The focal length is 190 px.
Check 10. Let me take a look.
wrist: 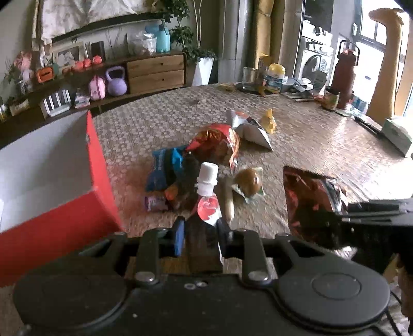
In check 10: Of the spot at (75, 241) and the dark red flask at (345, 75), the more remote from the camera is the dark red flask at (345, 75).
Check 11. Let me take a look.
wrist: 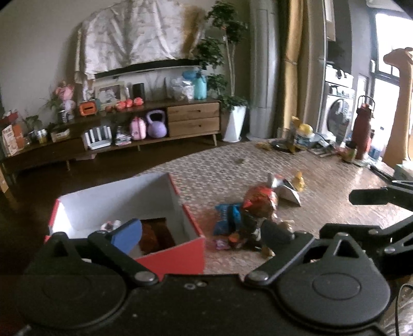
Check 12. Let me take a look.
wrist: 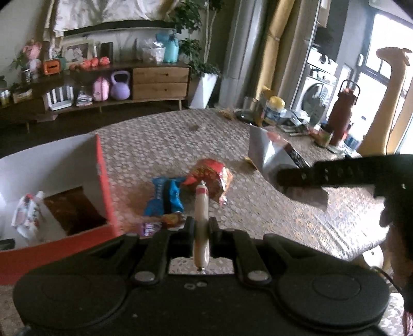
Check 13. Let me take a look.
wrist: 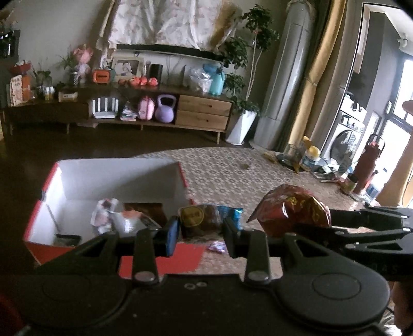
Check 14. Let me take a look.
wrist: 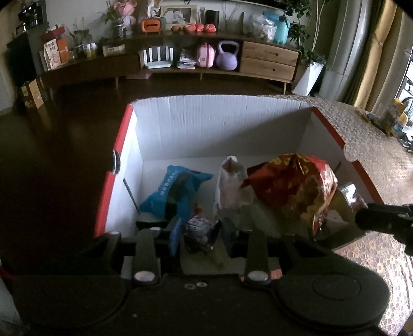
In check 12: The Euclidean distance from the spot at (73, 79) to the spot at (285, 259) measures 1974 mm.
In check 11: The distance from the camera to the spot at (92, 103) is 1499 mm.
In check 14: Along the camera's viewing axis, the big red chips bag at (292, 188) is 160 mm out.
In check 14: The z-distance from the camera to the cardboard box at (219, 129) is 278 mm.
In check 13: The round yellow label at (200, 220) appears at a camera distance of 142 mm.
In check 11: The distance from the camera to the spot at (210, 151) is 768 mm.
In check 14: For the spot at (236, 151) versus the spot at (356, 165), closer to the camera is the spot at (356, 165).
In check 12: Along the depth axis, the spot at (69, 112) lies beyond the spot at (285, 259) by 1502 mm.
